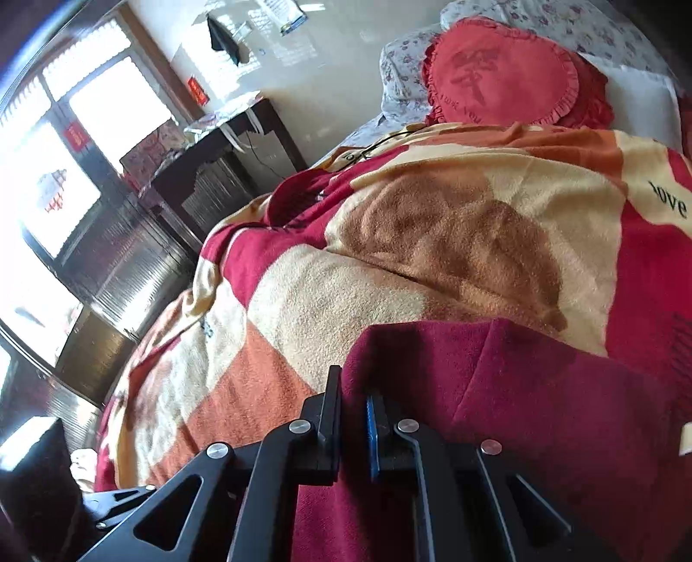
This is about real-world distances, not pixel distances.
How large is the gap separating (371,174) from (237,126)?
1.372 m

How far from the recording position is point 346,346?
0.477 feet

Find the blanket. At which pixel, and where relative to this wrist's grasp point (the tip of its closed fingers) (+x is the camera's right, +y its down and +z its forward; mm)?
(389,277), offset (25, -55, 35)

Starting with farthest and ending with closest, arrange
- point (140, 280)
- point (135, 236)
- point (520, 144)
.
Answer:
point (140, 280), point (135, 236), point (520, 144)

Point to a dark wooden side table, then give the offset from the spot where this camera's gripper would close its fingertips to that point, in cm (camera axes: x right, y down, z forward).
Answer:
[180, 169], offset (-83.1, -71.6, 87.8)

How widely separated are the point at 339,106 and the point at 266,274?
4.120 feet

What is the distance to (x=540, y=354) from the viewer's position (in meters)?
0.099

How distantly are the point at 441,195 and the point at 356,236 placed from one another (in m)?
0.079

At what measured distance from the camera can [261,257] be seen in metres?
0.235

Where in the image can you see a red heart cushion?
(506,78)

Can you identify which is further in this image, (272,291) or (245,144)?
(245,144)

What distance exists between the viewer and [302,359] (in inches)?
6.39

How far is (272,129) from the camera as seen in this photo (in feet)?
4.172

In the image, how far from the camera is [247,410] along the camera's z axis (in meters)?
0.188

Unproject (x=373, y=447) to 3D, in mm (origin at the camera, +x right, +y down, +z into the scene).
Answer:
(8, 43, 74)

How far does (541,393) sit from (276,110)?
1.738 meters

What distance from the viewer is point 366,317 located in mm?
148

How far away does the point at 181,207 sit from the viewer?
1.073 metres

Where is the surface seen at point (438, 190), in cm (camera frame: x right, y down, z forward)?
(7.1, -9.0, 18.6)
